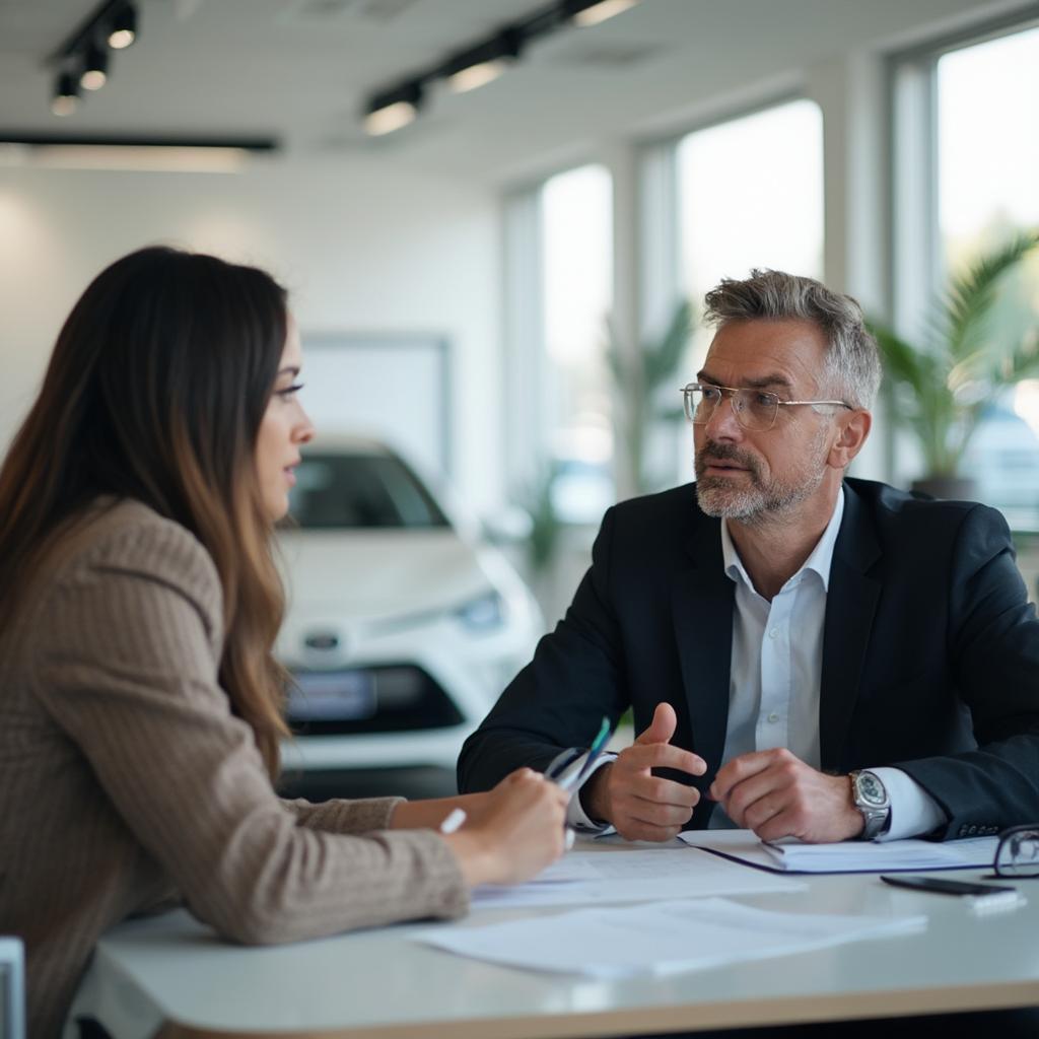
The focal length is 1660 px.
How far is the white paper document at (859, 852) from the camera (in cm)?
197.8
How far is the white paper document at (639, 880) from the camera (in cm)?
181.2
